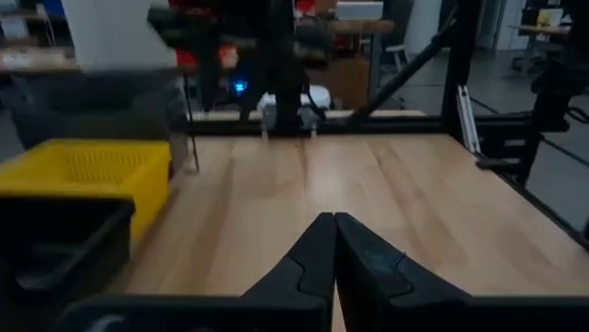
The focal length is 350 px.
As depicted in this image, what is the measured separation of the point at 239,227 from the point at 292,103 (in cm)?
36.5

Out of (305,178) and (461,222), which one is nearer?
(461,222)

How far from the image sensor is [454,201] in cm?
54.1

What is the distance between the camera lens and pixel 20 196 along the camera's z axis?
349mm

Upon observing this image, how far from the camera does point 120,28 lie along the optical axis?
0.56 m

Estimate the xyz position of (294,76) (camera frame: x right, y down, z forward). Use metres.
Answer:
(0.000, -0.096, 0.377)

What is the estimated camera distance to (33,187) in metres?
0.34

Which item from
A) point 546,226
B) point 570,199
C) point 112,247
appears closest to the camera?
point 112,247

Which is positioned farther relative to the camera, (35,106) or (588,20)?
(588,20)

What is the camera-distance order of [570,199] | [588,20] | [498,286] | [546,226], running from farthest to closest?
[570,199] → [588,20] → [546,226] → [498,286]

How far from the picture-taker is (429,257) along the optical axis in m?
0.42

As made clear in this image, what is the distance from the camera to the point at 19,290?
22.2cm

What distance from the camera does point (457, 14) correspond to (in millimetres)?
685

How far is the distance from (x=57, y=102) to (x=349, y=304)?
53.9cm

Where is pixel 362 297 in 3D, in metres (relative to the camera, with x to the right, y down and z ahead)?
(0.015, 0.029, 0.075)

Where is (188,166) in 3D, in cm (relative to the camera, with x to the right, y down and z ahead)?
(-19.9, 0.0, 66.1)

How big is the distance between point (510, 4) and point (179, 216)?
209.02 inches

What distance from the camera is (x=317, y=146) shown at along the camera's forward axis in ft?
2.45

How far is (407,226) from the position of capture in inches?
18.92

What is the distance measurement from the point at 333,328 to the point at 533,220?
0.35 metres

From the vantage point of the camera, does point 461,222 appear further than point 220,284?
Yes

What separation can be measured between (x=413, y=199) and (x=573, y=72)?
445 millimetres

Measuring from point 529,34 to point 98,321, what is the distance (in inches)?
185.48
